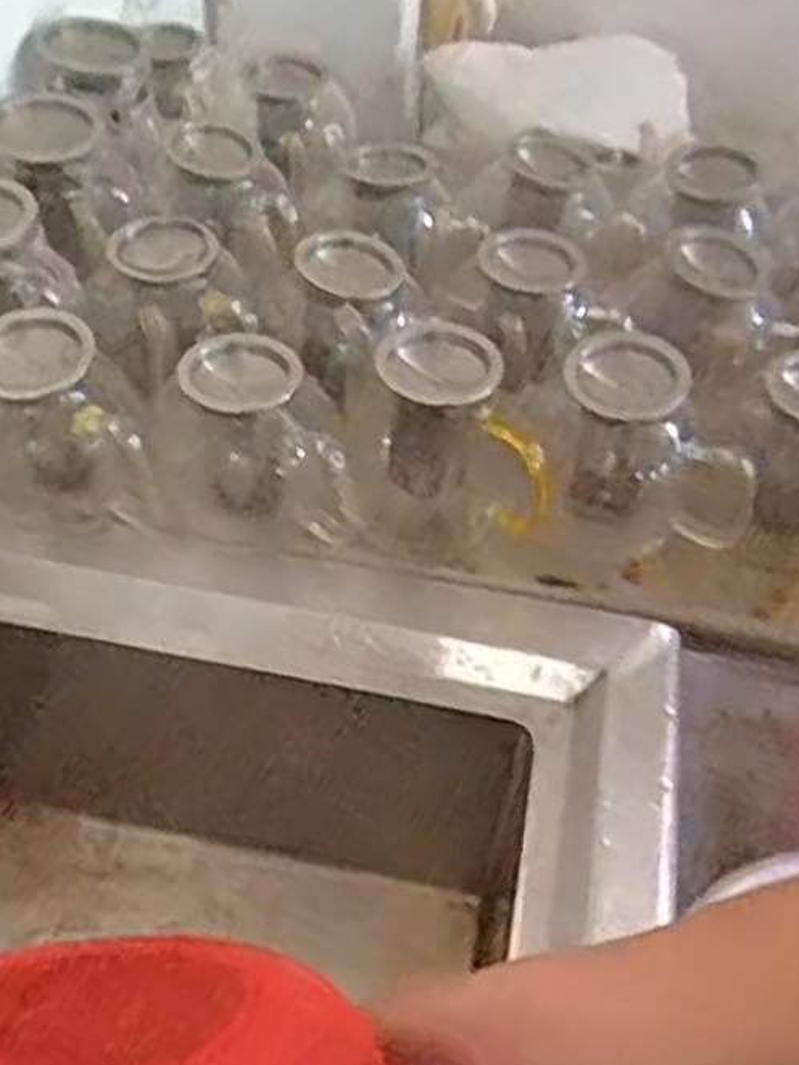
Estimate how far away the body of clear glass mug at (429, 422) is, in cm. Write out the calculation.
Endpoints: (407, 323), (428, 521)
Real size ≈ 13.9 cm
Size in pixels = √((428 − 407)² + (521 − 323)²) = 199 px
Focal length ≈ 1090 px
Distance = focal length × real size / size in pixels = 1090 × 13.9 / 199 = 76.1 cm
